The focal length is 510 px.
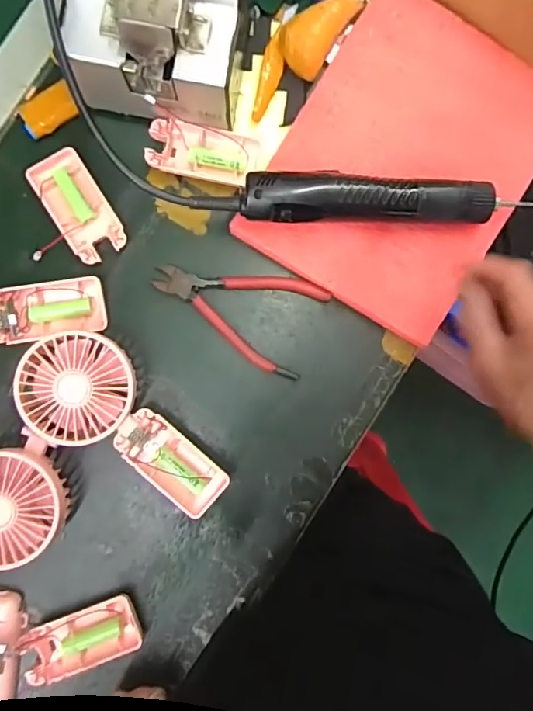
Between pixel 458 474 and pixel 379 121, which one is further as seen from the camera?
pixel 458 474

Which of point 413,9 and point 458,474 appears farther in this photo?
point 458,474

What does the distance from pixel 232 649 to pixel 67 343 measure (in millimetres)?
290

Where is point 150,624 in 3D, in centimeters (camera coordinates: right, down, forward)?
(-9.8, 22.6, 42.6)

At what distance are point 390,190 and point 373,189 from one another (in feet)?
0.044

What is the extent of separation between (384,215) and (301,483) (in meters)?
0.232

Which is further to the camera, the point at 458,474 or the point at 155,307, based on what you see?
the point at 458,474

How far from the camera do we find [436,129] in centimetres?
43.0

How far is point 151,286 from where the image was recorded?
0.430 m

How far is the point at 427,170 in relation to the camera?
43.0cm

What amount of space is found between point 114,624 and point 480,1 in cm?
59.4

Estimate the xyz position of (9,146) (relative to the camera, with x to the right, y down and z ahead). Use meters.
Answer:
(-0.217, -0.177, 0.426)

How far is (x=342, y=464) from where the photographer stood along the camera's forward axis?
1.438 feet

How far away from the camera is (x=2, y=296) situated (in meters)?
0.408

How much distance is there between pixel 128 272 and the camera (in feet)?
1.420

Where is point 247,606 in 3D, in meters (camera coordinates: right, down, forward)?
(-0.016, 0.213, 0.431)

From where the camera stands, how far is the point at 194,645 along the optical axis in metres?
0.427

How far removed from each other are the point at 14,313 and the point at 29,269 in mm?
44

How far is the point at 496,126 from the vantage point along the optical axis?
1.411ft

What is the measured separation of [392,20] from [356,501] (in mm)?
434

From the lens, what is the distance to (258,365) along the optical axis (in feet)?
1.411
